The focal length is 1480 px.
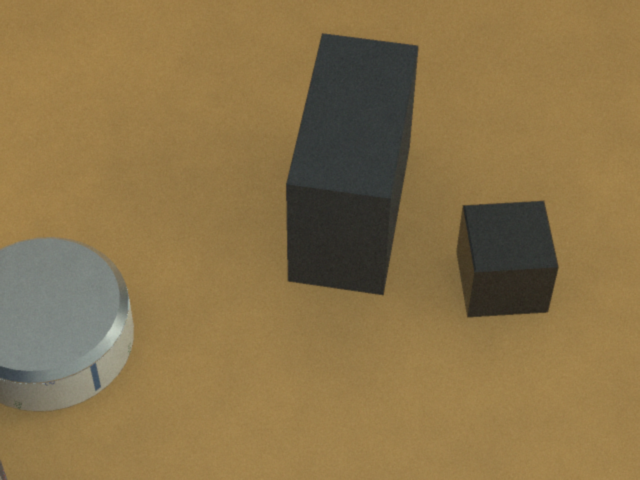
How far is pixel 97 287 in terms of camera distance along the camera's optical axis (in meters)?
0.716

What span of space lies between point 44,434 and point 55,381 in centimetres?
3.3

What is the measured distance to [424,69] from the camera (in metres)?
0.852

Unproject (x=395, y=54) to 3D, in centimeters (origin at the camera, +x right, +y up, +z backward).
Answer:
(3.8, 9.4, -74.7)

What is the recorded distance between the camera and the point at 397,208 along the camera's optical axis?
0.772 m

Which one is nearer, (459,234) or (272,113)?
(459,234)

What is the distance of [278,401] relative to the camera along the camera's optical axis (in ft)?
2.360

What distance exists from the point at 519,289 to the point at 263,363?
0.132m

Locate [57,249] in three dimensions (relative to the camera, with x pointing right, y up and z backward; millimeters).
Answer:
(-130, -5, -730)

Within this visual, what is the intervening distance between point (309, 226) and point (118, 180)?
134 mm

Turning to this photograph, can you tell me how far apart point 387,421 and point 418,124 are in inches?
7.54

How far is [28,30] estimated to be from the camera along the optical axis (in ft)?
2.850

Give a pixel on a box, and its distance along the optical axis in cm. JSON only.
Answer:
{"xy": [350, 163], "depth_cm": 70.4}

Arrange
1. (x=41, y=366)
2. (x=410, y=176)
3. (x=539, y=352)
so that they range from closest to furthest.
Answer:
(x=41, y=366) < (x=539, y=352) < (x=410, y=176)

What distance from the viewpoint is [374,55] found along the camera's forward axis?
0.746 m

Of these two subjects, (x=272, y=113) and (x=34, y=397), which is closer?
(x=34, y=397)

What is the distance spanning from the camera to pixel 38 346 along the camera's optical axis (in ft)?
2.283

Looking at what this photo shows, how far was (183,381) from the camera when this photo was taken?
0.726 metres
